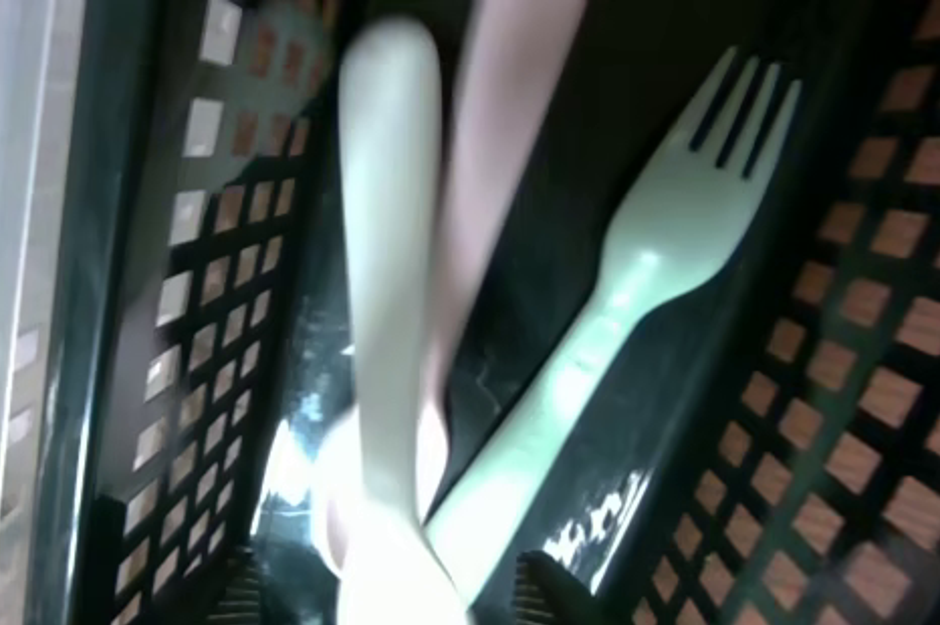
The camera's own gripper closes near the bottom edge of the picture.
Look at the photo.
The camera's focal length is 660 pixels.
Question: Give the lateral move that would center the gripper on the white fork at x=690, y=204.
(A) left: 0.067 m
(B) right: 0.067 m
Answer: (B) right: 0.067 m

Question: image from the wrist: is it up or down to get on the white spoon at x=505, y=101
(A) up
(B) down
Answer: (A) up

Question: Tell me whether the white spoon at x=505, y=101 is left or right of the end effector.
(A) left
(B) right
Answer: (B) right

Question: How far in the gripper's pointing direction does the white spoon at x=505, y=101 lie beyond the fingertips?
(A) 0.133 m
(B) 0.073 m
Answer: (B) 0.073 m

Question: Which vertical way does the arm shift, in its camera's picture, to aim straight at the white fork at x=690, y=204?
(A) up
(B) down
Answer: (A) up

